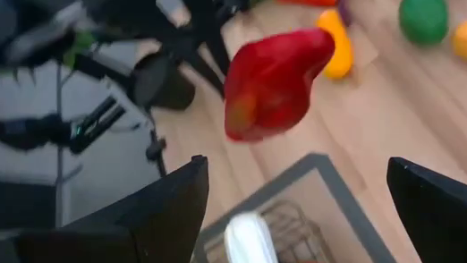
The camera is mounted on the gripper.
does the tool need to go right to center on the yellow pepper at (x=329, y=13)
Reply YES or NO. YES
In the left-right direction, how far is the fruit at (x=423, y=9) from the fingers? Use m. 0.187 right
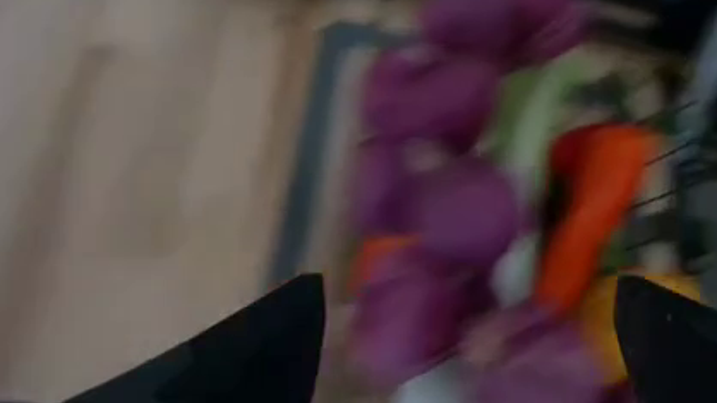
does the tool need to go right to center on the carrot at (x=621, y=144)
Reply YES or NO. YES
